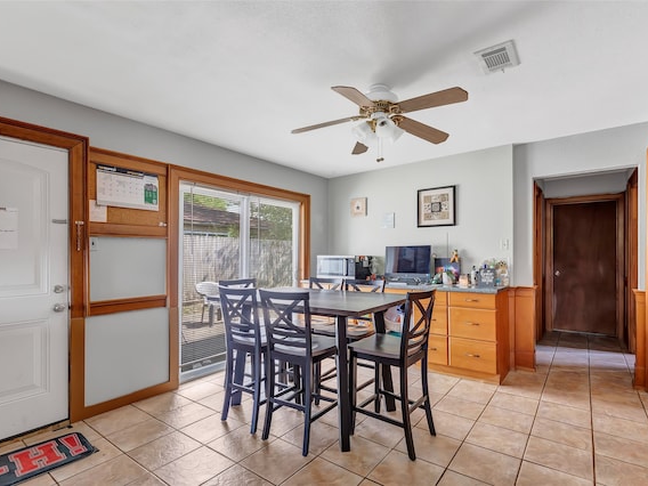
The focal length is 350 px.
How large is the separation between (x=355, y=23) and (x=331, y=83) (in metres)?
0.66

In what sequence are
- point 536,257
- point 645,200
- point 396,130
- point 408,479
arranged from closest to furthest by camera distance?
1. point 408,479
2. point 396,130
3. point 645,200
4. point 536,257

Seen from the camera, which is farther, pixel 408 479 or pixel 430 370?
pixel 430 370

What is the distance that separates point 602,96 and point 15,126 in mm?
4365

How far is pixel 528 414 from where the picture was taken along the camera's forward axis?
2.76 m

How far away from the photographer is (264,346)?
2535 millimetres

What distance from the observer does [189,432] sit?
2548 millimetres

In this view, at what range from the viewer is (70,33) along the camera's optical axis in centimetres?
194

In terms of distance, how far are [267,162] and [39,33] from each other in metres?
2.69

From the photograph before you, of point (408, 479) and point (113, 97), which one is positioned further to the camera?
point (113, 97)

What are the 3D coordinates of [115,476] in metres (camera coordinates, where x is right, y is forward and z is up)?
(-1.22, 2.08, -1.37)

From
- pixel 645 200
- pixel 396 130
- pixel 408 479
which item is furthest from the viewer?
pixel 645 200

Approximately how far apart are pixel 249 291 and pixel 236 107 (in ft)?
5.01

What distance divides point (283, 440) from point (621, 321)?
5.27m

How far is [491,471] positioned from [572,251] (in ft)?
15.1

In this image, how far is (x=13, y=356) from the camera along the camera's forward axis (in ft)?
8.25

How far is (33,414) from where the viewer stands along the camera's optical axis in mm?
2573

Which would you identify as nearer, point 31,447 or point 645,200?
point 31,447

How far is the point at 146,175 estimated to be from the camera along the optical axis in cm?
325

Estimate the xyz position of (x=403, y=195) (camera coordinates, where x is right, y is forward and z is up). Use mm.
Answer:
(1071, 4694, 638)

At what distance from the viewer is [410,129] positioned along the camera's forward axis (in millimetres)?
2502

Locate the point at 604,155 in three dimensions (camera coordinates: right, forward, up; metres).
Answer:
(2.78, 3.42, 0.87)

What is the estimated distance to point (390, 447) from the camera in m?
2.31
